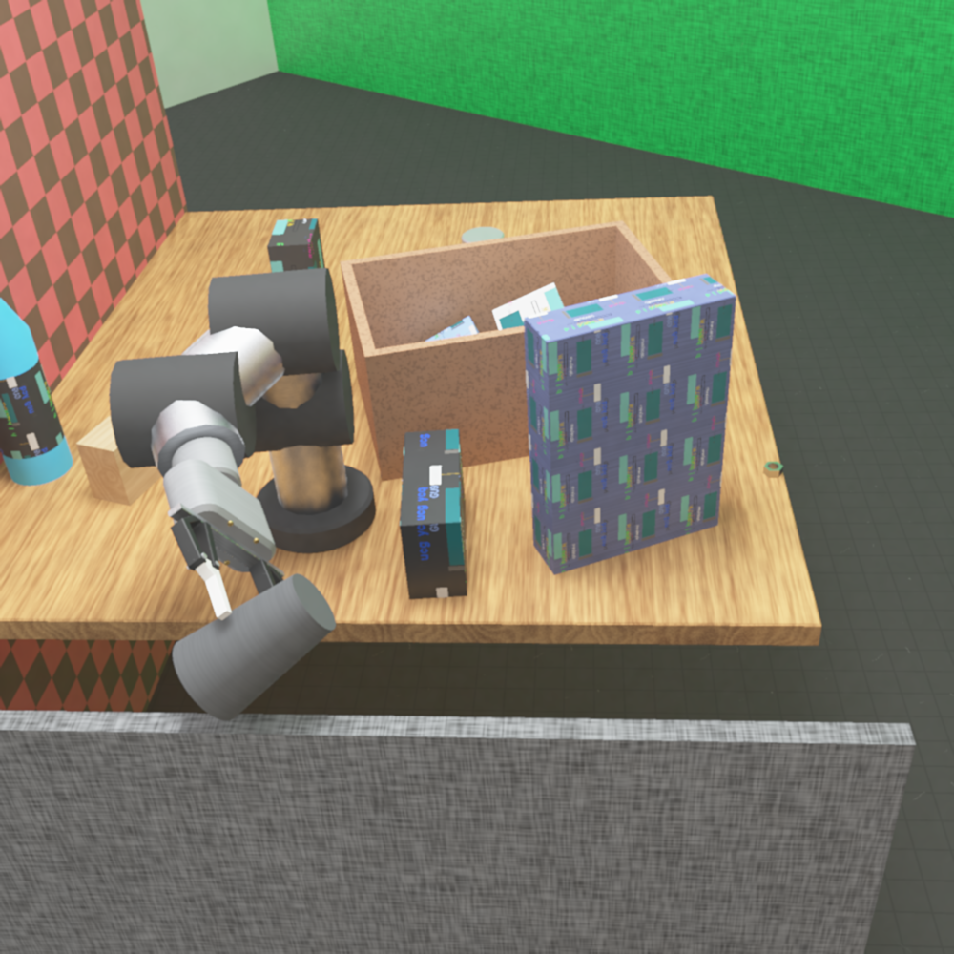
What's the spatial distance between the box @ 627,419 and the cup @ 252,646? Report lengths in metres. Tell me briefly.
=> approx 0.45 meters
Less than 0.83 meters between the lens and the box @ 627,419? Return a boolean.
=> false
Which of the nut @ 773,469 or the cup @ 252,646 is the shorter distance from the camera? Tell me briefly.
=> The cup is closer to the camera.
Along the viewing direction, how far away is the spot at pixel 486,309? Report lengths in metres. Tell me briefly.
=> Somewhere near 1.50 meters.
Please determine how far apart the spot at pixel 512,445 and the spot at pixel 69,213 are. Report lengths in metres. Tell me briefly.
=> About 0.76 meters.
